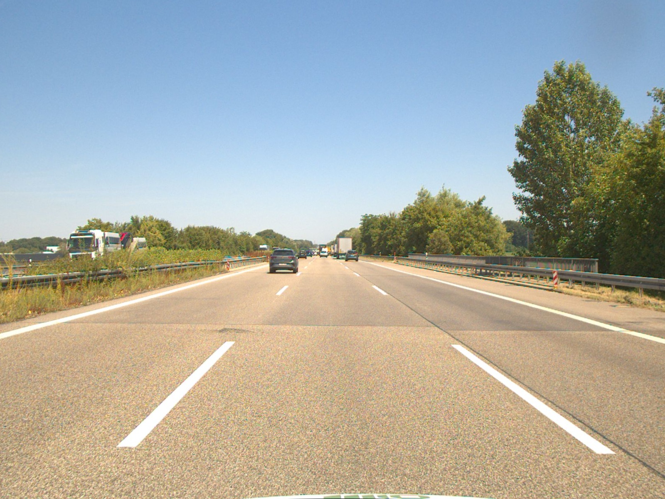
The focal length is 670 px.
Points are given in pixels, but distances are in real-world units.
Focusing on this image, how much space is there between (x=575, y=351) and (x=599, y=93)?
2878cm

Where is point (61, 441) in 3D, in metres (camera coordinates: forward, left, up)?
(5.41, 2.17, -1.47)

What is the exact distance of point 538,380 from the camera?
807cm

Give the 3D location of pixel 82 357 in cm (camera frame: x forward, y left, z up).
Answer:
(952, 353, -145)

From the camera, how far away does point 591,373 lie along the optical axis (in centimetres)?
867

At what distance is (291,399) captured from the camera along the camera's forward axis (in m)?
6.94

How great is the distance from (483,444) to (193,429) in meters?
2.44

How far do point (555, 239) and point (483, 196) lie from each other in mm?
42062

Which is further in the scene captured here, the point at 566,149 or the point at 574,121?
the point at 574,121

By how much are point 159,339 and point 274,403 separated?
17.0 ft

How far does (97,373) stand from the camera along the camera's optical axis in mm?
8368

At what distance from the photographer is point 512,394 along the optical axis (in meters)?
7.30

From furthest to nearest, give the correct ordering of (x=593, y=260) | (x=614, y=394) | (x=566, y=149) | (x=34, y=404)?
(x=566, y=149) > (x=593, y=260) > (x=614, y=394) > (x=34, y=404)

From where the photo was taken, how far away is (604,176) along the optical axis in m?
30.3

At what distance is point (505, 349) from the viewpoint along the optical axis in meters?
10.7

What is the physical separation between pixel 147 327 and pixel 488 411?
27.5 ft

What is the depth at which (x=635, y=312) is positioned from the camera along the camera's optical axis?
1706 cm

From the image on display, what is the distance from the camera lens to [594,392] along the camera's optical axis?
294 inches

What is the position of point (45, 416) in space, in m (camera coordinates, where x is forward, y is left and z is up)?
(6.22, 2.63, -1.46)

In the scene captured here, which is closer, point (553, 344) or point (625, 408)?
point (625, 408)

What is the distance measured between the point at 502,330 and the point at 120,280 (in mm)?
14884

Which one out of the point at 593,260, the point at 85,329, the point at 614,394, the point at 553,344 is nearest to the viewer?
the point at 614,394

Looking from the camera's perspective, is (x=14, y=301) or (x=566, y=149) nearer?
(x=14, y=301)
